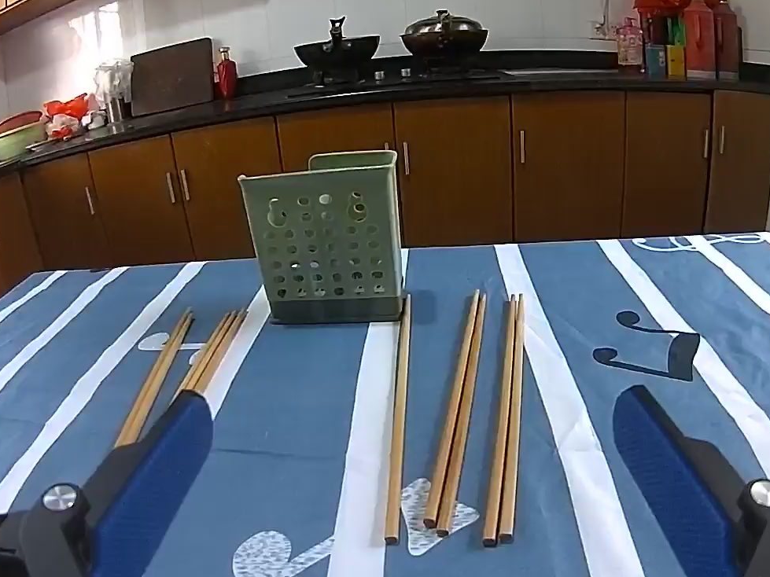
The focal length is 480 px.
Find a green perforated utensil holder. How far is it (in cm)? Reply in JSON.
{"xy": [327, 221], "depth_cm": 39.9}
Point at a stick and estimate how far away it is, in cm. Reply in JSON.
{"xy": [458, 377], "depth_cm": 34.3}
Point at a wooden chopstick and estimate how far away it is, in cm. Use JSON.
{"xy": [406, 320], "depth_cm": 42.2}
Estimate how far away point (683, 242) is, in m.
0.56
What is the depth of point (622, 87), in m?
1.46
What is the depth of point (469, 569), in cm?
20.3
